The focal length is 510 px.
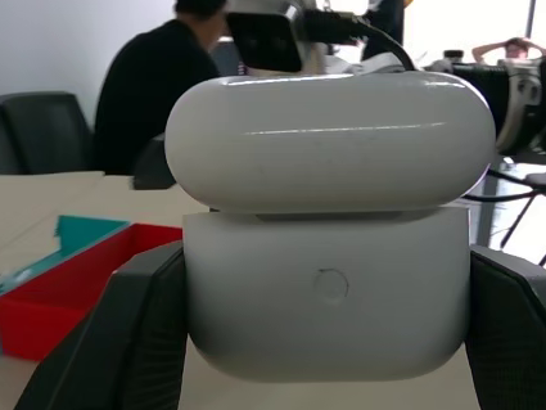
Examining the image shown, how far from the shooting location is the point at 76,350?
0.07 m

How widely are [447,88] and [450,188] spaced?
0.052ft

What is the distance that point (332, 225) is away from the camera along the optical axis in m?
0.08

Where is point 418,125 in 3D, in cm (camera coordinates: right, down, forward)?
(2.2, -1.2, 7.8)

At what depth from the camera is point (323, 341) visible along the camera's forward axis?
0.08 meters

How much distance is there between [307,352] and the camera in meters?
0.08

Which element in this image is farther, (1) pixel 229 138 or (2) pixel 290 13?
(2) pixel 290 13

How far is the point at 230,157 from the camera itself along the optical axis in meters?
0.08

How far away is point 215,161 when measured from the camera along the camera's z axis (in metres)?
0.08

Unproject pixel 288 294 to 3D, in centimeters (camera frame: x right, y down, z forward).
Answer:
(0.3, 1.5, 8.4)

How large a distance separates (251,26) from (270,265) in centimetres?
22.7

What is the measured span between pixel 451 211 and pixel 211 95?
0.145 ft

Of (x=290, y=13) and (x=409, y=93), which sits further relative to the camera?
(x=290, y=13)

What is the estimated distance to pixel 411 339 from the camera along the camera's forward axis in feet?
0.27

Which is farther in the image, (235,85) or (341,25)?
(341,25)

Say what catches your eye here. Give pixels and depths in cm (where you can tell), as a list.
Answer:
- case (328, 237): 8.4 cm
- seated person (168, 72)

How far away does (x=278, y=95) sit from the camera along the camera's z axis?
82 mm

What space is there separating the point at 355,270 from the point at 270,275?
0.55 inches
